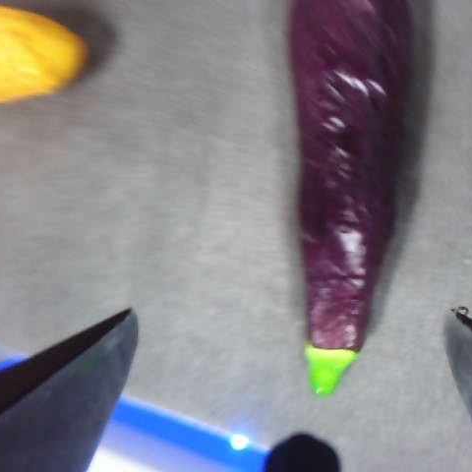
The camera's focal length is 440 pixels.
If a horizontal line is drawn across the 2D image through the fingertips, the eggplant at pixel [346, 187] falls above it.
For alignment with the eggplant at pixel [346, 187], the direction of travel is right.
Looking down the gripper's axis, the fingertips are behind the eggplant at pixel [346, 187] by 3 centimeters.
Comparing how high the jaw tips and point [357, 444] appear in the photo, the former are higher.
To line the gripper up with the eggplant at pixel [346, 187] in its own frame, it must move 3 centimeters up.
